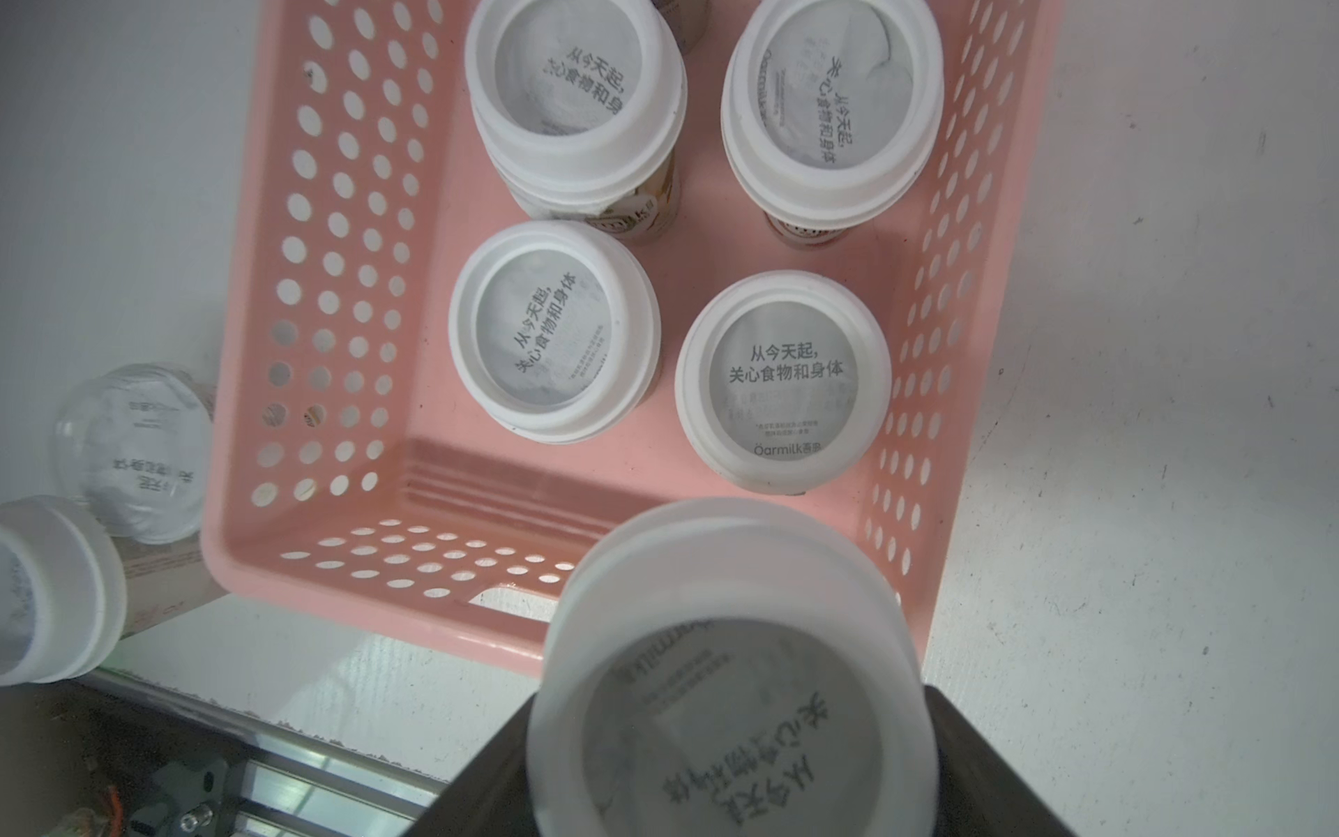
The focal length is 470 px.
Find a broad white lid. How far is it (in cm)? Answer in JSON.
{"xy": [834, 323], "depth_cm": 15.4}
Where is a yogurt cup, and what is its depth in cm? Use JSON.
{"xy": [555, 312], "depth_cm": 16.3}
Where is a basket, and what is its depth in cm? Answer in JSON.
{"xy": [383, 507], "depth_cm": 24.0}
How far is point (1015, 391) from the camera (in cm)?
22.0
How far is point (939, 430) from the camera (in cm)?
15.9
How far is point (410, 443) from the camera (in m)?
0.243
